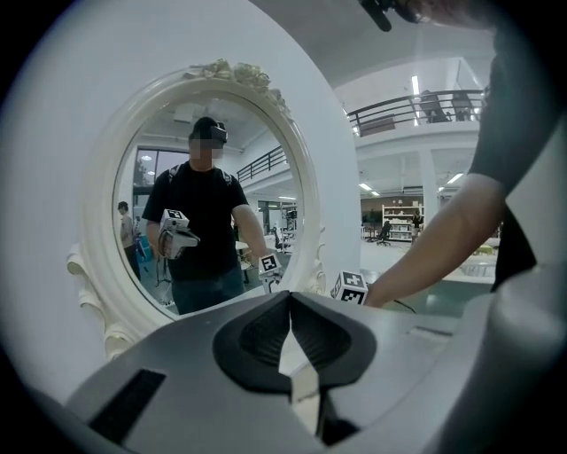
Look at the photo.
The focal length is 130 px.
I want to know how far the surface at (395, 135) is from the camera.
1854 millimeters
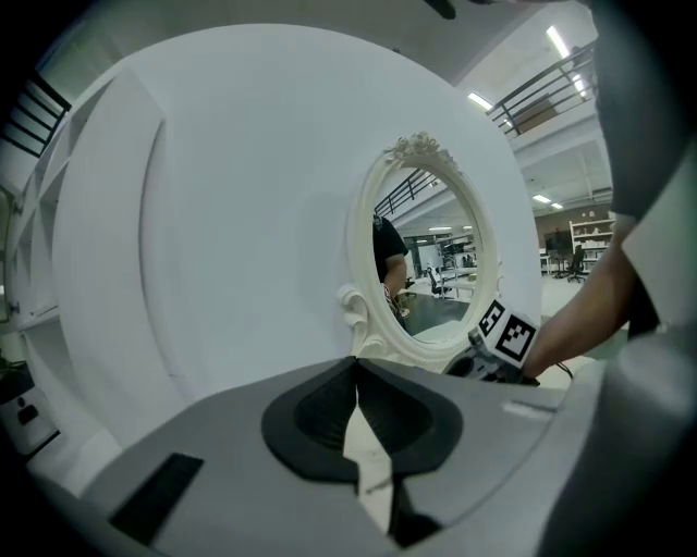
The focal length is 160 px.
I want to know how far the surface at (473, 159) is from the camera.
507 millimeters
